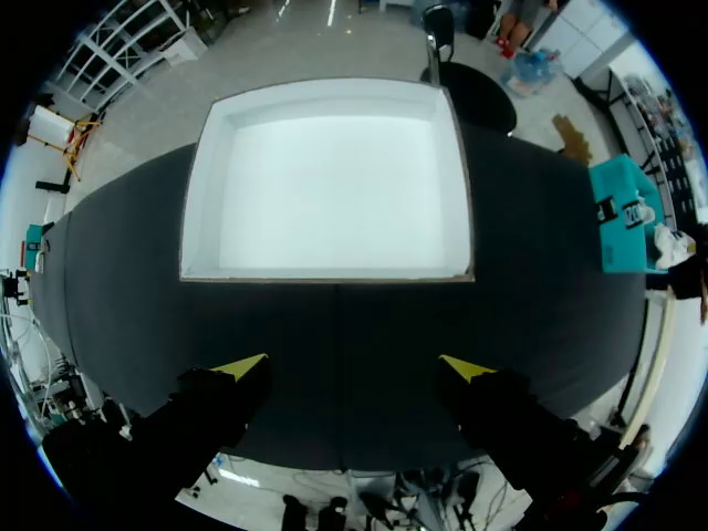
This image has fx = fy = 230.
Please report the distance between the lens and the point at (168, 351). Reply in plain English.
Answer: 353mm, roughly.
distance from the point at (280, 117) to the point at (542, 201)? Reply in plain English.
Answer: Roughly 539mm in a straight line.
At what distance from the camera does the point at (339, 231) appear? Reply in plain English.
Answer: Depth: 351mm.
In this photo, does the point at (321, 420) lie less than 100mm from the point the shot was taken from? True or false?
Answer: False
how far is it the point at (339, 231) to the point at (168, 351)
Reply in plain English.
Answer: About 431mm, straight-line.
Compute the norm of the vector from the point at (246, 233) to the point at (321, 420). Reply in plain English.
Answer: About 348mm, straight-line.
